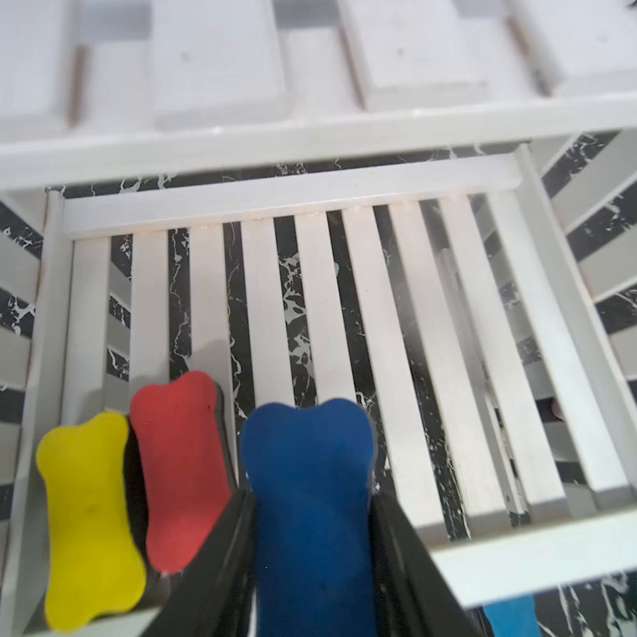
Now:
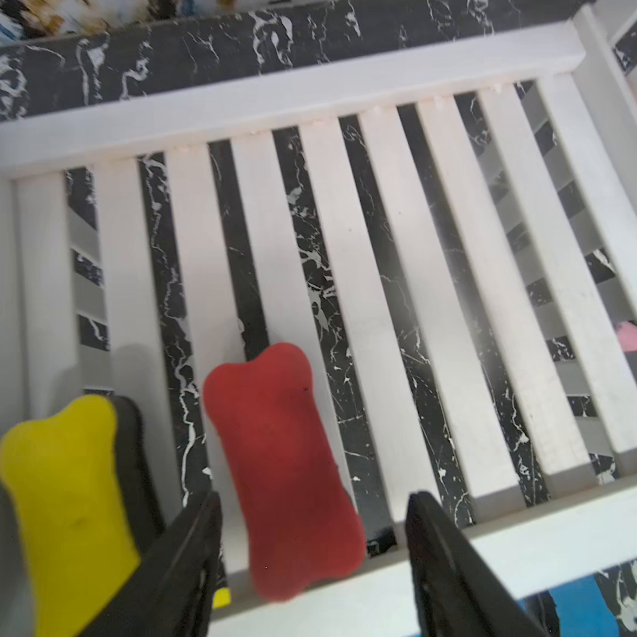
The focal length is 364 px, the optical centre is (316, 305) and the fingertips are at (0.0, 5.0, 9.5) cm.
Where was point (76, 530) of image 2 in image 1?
[89, 514]
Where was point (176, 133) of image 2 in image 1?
[200, 216]
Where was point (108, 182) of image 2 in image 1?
[144, 247]
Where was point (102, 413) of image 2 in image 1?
[118, 427]
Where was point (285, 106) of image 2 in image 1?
[284, 202]
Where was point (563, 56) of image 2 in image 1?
[506, 178]
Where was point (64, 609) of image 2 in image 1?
[71, 577]
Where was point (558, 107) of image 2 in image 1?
[502, 217]
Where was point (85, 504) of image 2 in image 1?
[98, 495]
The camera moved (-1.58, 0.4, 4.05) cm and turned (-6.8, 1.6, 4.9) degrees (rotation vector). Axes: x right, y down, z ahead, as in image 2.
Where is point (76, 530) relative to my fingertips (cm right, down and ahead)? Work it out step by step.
Same point in image 1: (89, 514)
Lens distortion: small
With the camera's turn undone = (89, 514) rotated by (6.8, -1.6, -4.9) degrees = (105, 481)
Shift in y = 481 - 530 = -49 px
Pixels from centre = 481 - 305 = 176 px
Depth = (focal length * move down - pixels from centre * move ahead) / shift = (364 * 0.4 - 176 * 4.05) / (-49) = (145.6 - 712.8) / (-49) = -567.2 / (-49) = 11.6 cm
Right of the camera ~ -7.7 cm
Down from the camera ~ 6.7 cm
Offset = (right, down, depth) - fingertips = (-7.7, 6.7, 11.6) - (0.0, 5.0, 9.5) = (-7.7, 1.7, 2.1) cm
Between the fingers? no
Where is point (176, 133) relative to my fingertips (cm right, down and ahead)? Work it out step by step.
Same point in image 1: (200, 216)
Lens distortion: small, but non-square pixels can throw off triangulation
Estimated depth ~ 15.7 cm
Right of the camera ~ -6.0 cm
Down from the camera ~ -7.0 cm
Offset = (right, down, depth) - fingertips = (-6.0, -7.0, 15.7) - (0.0, 5.0, 9.5) = (-6.0, -12.0, 6.2) cm
Between the fingers? no
